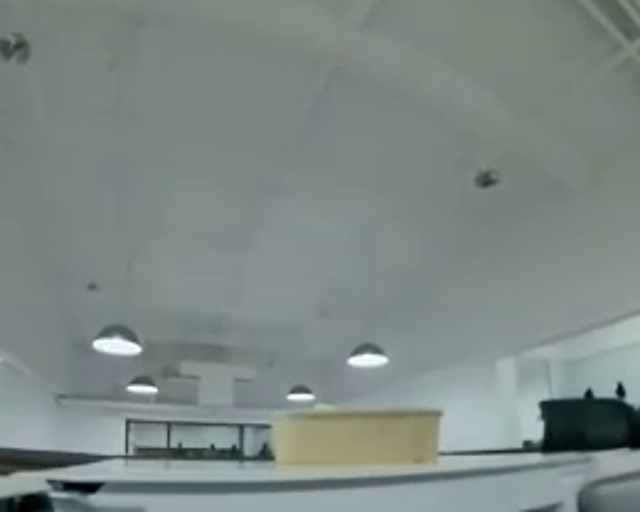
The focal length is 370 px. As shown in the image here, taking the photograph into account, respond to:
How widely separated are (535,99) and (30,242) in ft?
15.547

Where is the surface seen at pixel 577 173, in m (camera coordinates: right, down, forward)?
(2.348, -0.912, 3.183)

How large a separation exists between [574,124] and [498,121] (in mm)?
656

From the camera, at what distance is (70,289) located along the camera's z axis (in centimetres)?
414.1

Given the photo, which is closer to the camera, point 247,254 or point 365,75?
point 365,75

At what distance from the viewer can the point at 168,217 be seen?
364.9 cm

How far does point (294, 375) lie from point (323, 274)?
7.965 feet

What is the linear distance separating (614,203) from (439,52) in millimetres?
2018

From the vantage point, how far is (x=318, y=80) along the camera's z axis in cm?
276.1

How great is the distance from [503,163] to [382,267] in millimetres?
1769

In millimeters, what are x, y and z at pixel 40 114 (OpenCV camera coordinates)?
(-2099, -1213, 2627)

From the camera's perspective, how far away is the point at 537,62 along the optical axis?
2.462m

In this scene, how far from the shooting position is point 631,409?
756mm

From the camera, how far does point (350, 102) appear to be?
2.903 meters

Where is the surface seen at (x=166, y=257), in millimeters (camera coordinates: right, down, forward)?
(-1662, -43, 4025)

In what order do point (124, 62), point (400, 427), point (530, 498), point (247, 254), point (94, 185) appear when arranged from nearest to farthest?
point (530, 498), point (400, 427), point (124, 62), point (94, 185), point (247, 254)

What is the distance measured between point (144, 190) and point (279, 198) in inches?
48.31

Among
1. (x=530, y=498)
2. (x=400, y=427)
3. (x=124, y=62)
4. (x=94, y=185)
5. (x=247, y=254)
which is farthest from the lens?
(x=247, y=254)

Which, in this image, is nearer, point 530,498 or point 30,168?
point 530,498

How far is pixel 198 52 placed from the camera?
2540 mm

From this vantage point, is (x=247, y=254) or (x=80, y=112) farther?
(x=247, y=254)

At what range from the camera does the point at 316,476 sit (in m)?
0.133

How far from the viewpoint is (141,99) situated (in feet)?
9.004
